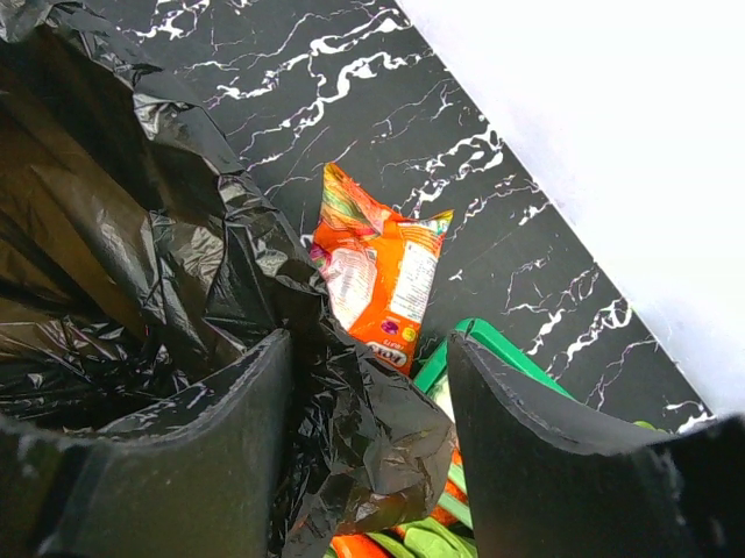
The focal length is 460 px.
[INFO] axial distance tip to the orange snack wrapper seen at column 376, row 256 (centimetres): 16.7
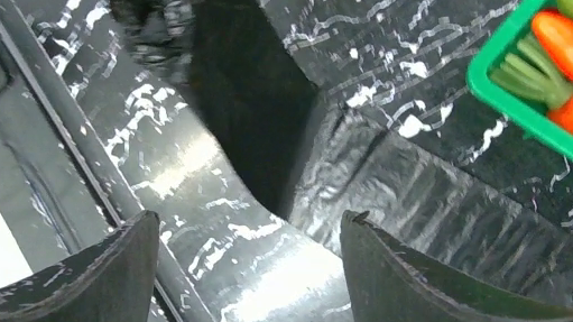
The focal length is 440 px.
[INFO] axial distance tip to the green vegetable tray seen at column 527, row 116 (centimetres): 12.5
